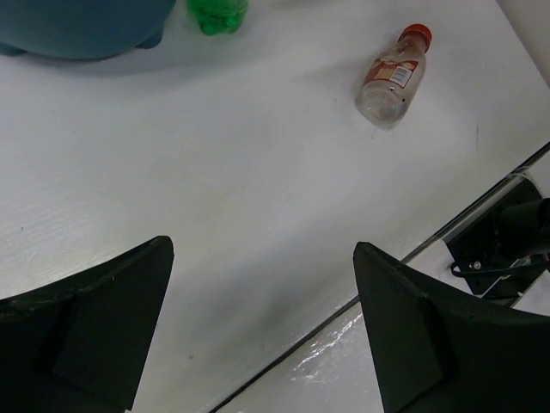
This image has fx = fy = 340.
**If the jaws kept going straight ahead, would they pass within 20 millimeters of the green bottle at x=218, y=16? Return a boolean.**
false

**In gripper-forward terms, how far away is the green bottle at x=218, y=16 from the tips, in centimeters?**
27.2 centimeters

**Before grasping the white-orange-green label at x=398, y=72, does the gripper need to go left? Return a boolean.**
false

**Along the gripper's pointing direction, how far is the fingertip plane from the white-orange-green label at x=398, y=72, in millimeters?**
272 millimeters

